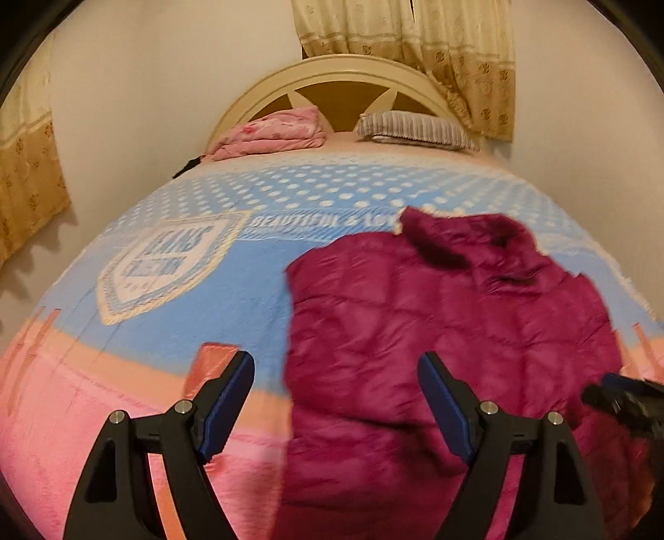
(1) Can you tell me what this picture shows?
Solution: A quilted magenta jacket is spread out on a bed with a colourful sheet, with black gripper fingers reaching in from the bottom of the view.
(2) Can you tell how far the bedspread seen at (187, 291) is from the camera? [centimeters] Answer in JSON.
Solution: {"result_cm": 32}
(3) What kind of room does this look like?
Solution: A bedroom
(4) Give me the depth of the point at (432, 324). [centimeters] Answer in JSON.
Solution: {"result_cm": 23}
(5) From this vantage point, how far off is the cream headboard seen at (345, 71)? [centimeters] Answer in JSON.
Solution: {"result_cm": 110}
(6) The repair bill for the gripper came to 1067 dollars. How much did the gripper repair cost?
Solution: The gripper repair cost 1067 dollars.
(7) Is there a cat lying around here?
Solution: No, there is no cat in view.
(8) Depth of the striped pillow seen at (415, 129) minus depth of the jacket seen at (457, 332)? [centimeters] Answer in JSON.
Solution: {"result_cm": 84}
